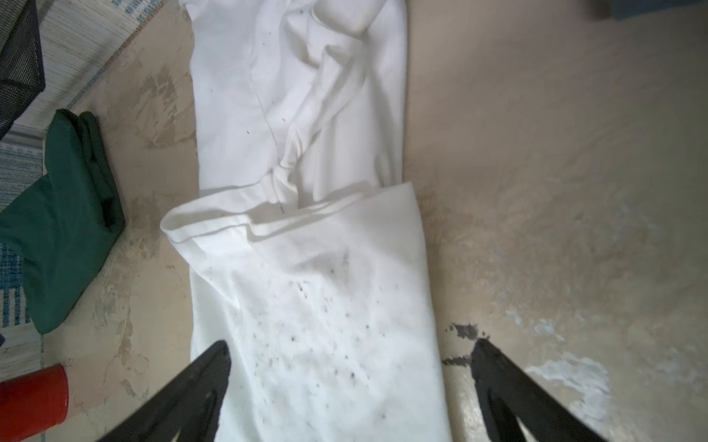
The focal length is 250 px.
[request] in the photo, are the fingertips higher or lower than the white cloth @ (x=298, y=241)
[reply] lower
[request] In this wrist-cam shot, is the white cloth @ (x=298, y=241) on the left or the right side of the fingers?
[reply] left
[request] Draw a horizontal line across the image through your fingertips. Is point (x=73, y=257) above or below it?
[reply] above
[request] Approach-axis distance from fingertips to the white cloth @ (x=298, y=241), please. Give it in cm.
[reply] 9.1cm
